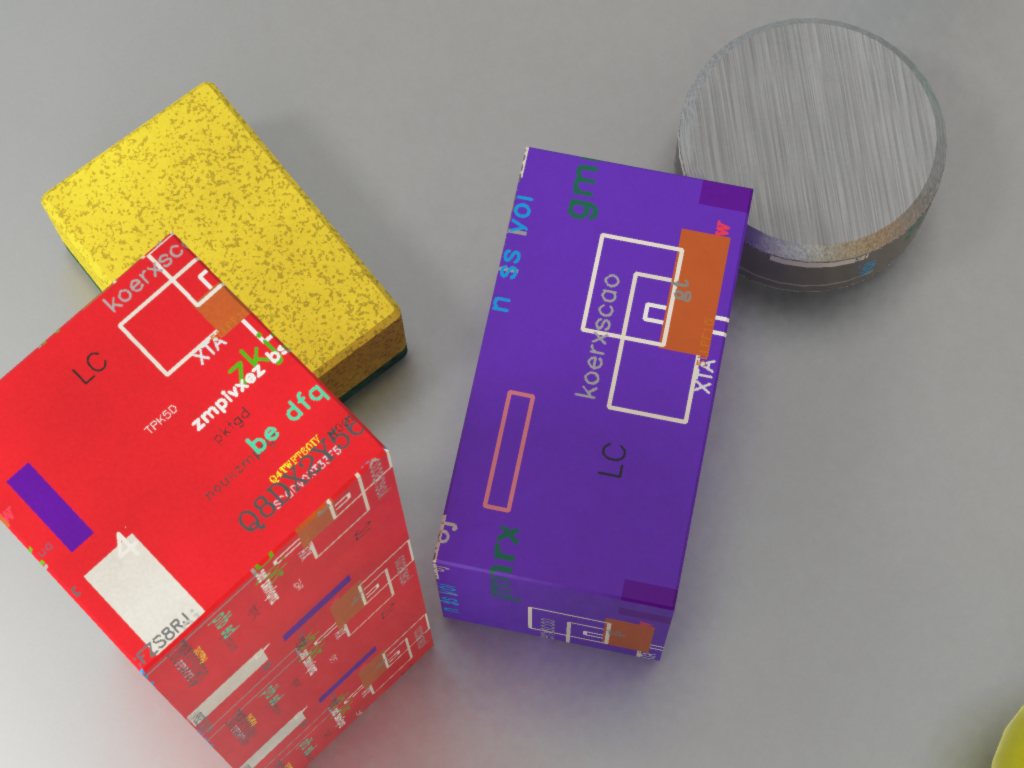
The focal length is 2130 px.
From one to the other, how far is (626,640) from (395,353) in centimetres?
12.0

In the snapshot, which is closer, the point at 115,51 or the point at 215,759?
the point at 215,759

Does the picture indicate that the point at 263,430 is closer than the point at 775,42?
Yes

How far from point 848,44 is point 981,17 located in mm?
68

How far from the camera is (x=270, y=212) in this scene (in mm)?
663

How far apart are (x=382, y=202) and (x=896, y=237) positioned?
0.169m

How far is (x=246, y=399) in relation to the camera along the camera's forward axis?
45.8cm

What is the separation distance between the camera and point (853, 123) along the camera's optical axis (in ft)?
2.215

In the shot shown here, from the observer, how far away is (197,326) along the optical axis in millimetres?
464

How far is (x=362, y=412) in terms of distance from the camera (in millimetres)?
684

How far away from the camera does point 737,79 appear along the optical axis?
2.232 ft

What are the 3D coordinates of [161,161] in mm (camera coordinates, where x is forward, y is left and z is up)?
(669, 110, 70)

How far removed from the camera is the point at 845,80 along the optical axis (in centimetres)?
68.0

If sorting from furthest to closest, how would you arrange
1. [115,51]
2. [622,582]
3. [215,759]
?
[115,51] > [215,759] > [622,582]

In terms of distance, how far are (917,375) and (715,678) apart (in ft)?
0.391

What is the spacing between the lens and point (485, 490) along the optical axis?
0.597 m

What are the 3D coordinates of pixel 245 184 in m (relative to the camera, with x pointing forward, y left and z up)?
(0.666, 0.083, 0.062)
